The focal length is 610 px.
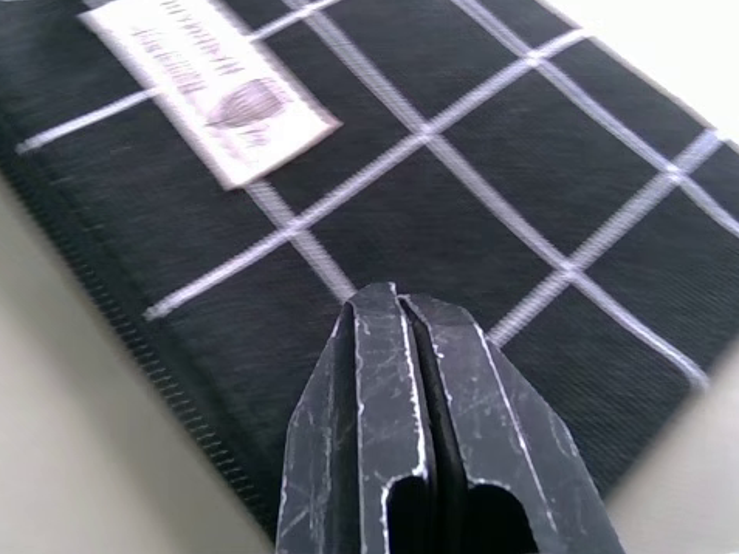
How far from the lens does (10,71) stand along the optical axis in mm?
112

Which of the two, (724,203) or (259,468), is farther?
(724,203)

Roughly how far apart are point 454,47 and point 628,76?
0.04 meters

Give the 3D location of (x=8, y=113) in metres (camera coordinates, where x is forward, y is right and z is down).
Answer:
(0.108, -0.066, -0.030)

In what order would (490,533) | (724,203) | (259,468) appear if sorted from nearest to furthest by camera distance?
1. (490,533)
2. (259,468)
3. (724,203)

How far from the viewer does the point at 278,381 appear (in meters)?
0.09

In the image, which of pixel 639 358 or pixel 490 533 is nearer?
pixel 490 533

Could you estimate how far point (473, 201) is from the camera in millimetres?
117

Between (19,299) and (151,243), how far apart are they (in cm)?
2.4

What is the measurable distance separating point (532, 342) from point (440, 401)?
0.139ft

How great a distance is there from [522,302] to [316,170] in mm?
44

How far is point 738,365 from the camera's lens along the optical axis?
0.11 metres

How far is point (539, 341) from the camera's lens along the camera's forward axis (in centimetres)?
10.6

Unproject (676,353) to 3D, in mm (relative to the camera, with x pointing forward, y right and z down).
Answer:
(109, 53, 13)

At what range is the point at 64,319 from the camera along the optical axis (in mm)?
101

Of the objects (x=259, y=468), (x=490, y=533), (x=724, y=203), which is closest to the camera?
(x=490, y=533)

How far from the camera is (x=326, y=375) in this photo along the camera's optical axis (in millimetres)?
73

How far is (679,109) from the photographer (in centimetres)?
13.4

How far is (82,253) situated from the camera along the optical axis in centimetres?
10.1

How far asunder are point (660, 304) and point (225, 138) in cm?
8.6

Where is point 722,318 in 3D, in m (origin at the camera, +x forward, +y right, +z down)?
(0.114, 0.065, 0.007)

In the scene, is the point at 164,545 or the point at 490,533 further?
the point at 164,545

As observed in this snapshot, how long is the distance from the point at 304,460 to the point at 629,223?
0.08 m
